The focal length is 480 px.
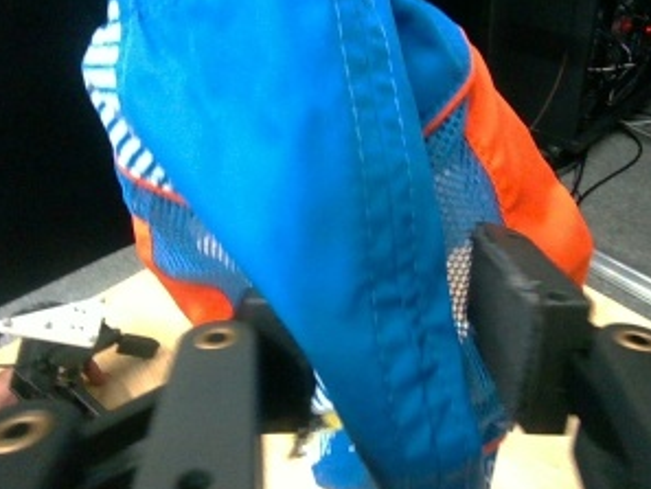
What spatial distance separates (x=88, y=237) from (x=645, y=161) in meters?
1.870

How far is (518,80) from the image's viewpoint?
1.625 m

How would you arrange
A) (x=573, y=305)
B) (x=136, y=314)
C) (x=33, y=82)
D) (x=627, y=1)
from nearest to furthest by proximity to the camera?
(x=573, y=305) < (x=136, y=314) < (x=33, y=82) < (x=627, y=1)

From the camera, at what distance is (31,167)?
124.3 centimetres

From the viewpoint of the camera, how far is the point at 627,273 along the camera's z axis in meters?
1.153

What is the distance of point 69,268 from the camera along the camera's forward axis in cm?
145.3

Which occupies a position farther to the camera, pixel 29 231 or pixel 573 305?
pixel 29 231

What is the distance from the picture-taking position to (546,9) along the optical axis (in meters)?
1.418

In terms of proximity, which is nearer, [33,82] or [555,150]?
[33,82]

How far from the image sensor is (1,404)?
433 millimetres

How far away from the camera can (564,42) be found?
1441mm

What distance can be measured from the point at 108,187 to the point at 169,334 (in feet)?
3.120

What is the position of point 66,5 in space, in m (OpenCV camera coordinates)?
(-0.576, -0.534, 1.084)

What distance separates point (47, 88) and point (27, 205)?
1.054ft

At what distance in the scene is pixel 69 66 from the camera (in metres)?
1.157

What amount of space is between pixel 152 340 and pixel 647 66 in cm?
200.2

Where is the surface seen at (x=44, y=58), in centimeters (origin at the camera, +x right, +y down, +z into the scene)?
(-64.4, -43.0, 112.1)

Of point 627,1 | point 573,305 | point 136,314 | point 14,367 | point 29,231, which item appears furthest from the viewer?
point 627,1

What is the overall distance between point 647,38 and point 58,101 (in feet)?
6.287

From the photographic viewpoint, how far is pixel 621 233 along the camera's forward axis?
1.399 meters

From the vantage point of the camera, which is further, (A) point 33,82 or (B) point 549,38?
(B) point 549,38

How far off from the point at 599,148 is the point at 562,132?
0.226 m

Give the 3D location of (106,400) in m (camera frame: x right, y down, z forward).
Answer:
(-0.230, 0.164, 0.513)
